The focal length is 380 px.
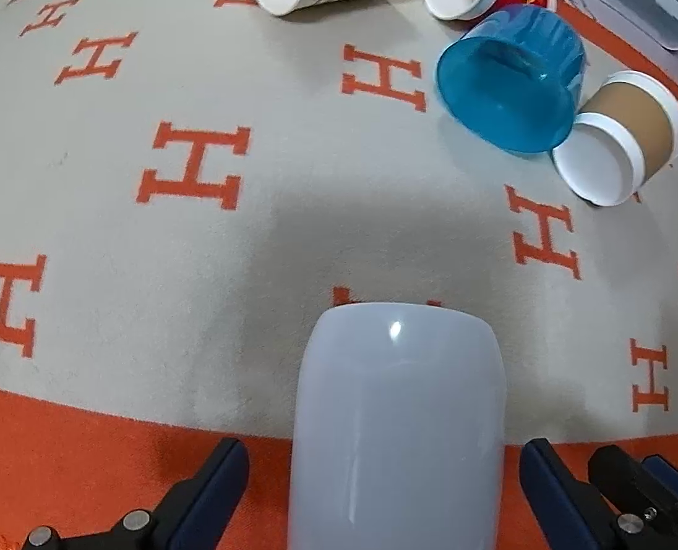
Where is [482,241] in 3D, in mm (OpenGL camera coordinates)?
(65, 17, -167)

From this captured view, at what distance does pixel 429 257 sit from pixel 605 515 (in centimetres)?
12.1

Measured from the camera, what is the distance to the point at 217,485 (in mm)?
86

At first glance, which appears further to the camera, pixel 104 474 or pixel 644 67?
pixel 644 67

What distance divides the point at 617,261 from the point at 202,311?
0.731 ft

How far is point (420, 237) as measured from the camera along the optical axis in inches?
6.34

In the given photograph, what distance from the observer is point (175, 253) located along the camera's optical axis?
141mm

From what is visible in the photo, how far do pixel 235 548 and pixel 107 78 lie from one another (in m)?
0.235

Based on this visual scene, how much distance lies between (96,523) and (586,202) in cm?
29.6

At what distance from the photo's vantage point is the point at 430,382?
91mm

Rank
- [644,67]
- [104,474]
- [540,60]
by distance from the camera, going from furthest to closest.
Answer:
1. [644,67]
2. [540,60]
3. [104,474]

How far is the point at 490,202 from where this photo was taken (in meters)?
0.175

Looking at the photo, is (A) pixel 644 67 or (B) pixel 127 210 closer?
(B) pixel 127 210

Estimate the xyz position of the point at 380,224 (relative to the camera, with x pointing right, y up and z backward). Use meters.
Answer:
(0.017, 0.021, -0.160)

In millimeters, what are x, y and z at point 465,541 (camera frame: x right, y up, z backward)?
(32, -69, -78)

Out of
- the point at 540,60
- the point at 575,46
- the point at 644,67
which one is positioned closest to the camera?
the point at 540,60

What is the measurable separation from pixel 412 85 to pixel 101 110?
164 mm

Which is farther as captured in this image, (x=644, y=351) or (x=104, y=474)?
(x=644, y=351)

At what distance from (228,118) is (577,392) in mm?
213

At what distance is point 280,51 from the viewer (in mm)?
183

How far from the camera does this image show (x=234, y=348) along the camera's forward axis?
134 mm

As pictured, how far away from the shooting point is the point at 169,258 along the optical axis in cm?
14.0

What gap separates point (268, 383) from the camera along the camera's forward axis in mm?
132
